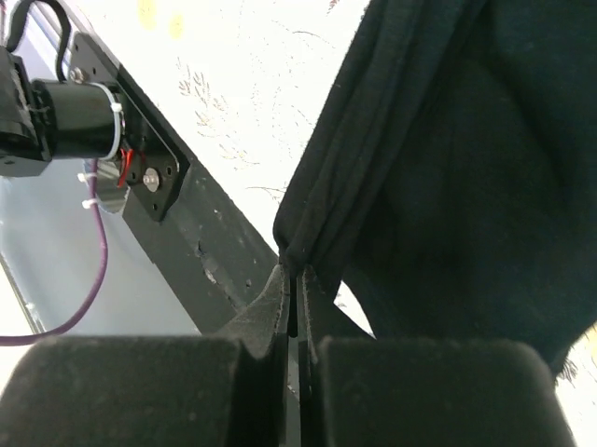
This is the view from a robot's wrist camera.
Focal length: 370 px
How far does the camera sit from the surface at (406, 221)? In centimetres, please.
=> 14.4
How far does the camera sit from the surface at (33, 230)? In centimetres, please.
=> 55.7
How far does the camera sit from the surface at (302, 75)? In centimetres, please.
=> 20.1
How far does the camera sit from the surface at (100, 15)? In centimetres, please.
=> 32.2
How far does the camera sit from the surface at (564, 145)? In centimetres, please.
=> 11.3
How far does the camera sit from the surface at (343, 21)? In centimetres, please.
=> 18.1
